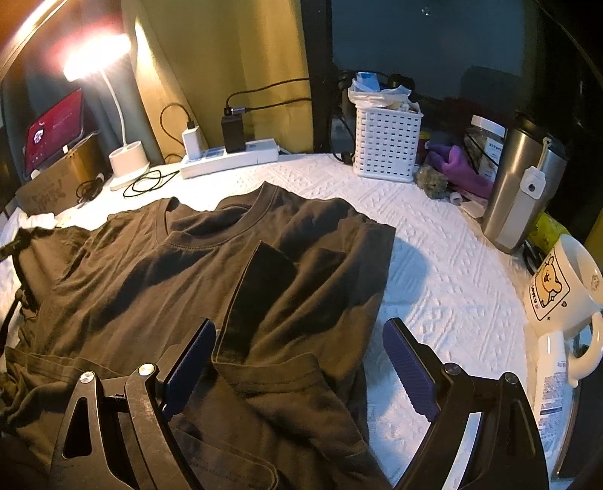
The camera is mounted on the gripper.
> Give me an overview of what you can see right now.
A dark garment is spread out on a surface with a white covering, and the two jaws of a gripper are in front of it. Behind it are a lit lamp, a power strip with chargers plugged in and a white perforated basket. On the right stand a metallic tumbler and a mug with a cartoon animal on it.
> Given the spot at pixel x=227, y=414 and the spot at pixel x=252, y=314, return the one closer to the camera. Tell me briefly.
The spot at pixel x=227, y=414, it seems.
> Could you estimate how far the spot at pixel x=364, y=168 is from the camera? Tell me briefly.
I'd estimate 33 cm.
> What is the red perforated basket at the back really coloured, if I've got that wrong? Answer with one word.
White
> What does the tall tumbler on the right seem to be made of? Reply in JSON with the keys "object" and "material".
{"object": "tumbler", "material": "metal"}
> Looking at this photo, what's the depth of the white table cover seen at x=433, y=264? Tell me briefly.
Depth: 21 cm.
